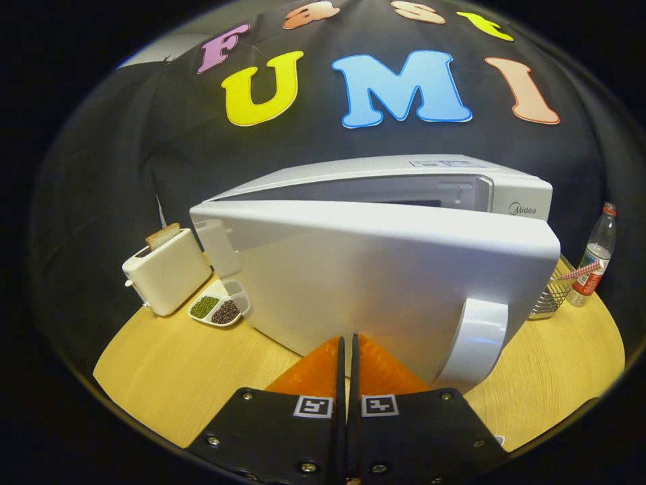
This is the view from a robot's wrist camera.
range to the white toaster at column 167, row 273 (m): 0.43
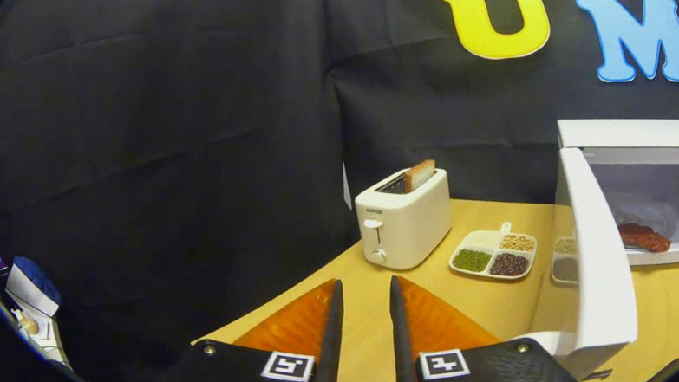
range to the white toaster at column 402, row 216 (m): 0.47
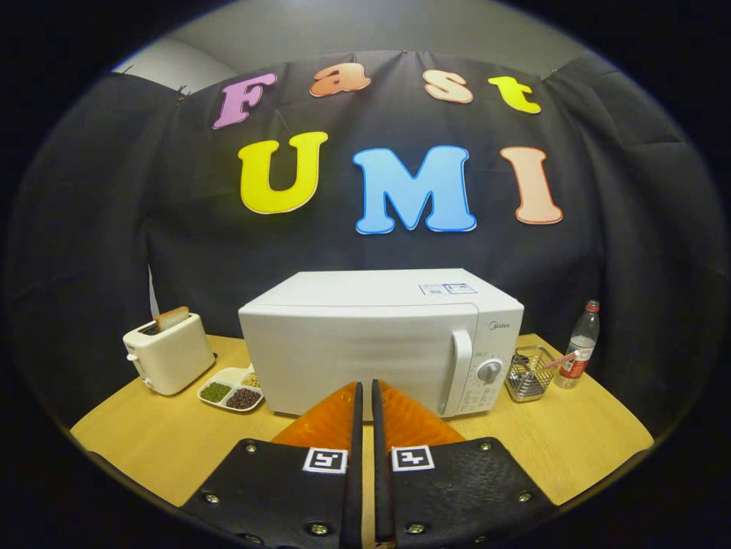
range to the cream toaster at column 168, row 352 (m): 0.39
